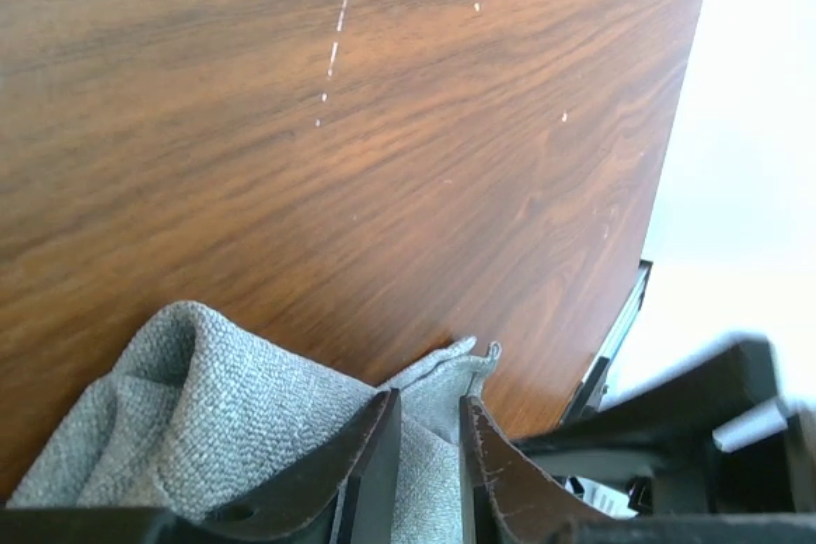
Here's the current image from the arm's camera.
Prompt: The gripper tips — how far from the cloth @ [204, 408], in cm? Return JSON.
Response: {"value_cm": 6.8}

